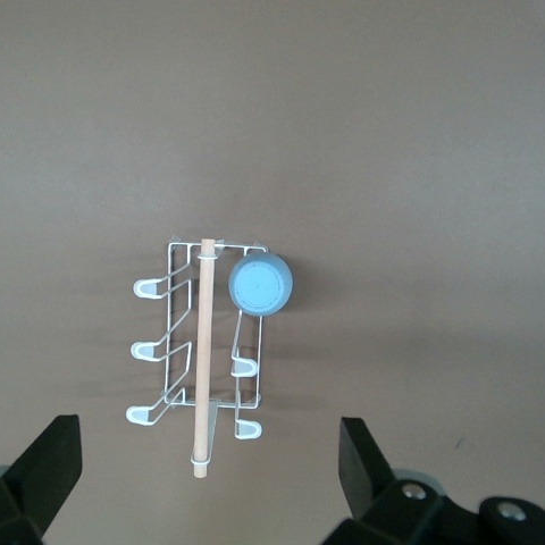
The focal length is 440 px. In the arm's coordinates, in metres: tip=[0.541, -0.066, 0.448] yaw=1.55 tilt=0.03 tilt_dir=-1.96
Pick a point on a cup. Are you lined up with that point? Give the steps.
Cup: pixel (261, 284)
Going straight down, the gripper lands at: (238, 297)
Error right in the image ≈ 0.028 m
Error up in the image ≈ 0.032 m
Image right, in the arm's axes = (cos(yaw), sin(yaw)) = (cos(1.55), sin(1.55)) = (0.021, 1.000)
Image up, in the arm's axes = (-sin(yaw), cos(yaw)) = (-1.000, 0.021)
Move = error right * image right + error up * image up = 0.028 * (0.021, 1.000) + 0.032 * (-1.000, 0.021) = (-0.031, 0.029) m
New position = tip + move = (0.541, -0.066) + (-0.031, 0.029) = (0.510, -0.037) m
Distance to move = sqrt((-0.031)^2 + 0.029^2) = 0.042 m
Lined up (within 0.02 m)? 0.042 >= 0.02, so no
